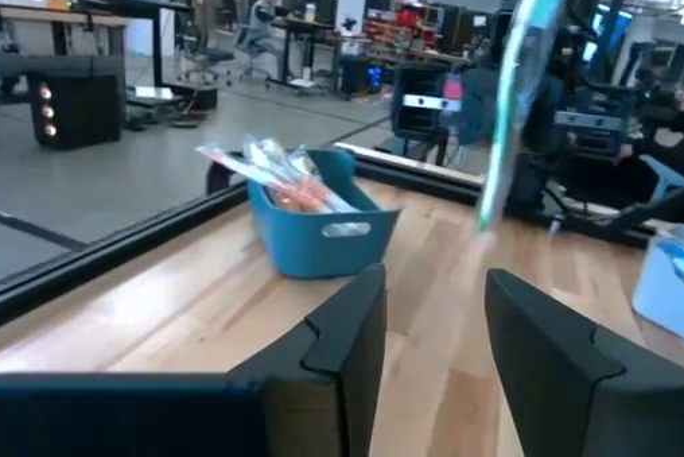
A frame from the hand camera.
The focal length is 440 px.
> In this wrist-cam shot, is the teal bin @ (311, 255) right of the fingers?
Nope
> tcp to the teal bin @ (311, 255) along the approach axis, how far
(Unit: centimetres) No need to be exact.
29 cm
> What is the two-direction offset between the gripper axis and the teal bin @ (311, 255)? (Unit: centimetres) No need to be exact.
Left by 9 cm, down by 12 cm
